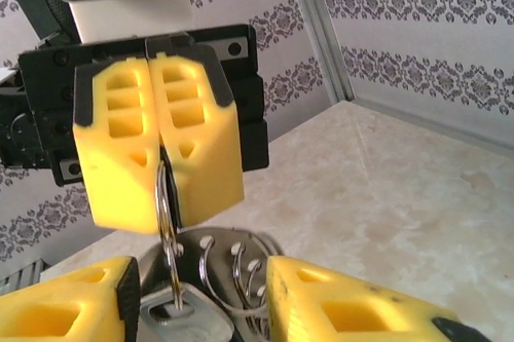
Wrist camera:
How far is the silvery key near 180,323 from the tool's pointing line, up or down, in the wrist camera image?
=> down: 0.5 inches
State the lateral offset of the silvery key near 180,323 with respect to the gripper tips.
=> left: 0.2 inches
